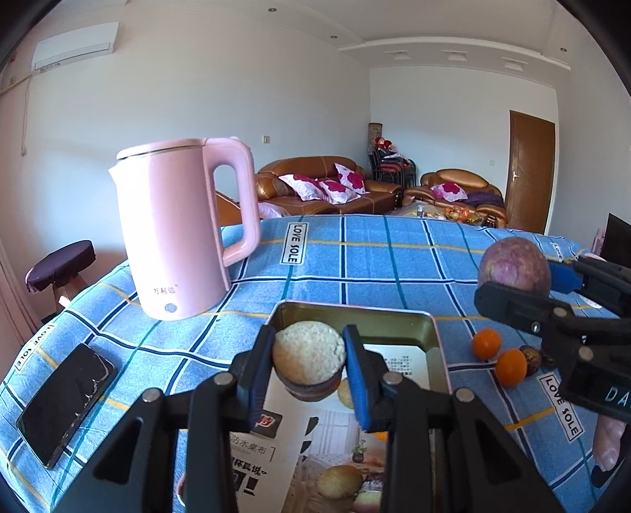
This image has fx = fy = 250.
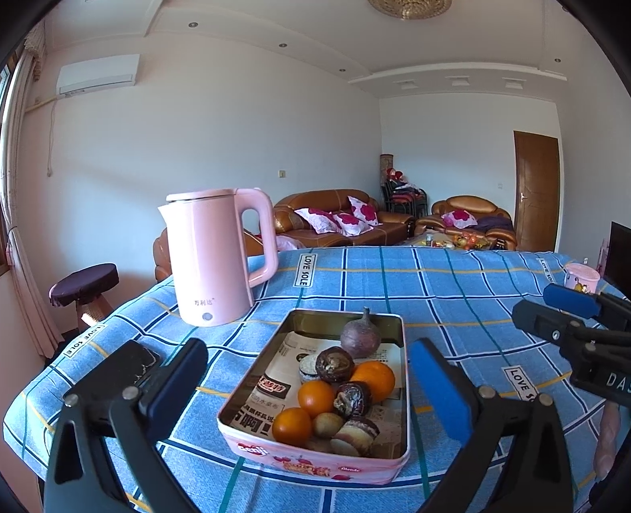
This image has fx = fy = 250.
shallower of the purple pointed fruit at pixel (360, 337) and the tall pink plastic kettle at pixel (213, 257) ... the purple pointed fruit
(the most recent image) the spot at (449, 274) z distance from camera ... 0.45 m
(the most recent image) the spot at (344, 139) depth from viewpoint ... 3.53 m
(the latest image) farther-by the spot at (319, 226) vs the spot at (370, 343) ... 2.14 m
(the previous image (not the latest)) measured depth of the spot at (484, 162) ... 3.11 m
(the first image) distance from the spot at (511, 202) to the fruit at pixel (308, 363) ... 4.50 m
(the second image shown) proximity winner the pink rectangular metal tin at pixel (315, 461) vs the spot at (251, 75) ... the pink rectangular metal tin at pixel (315, 461)
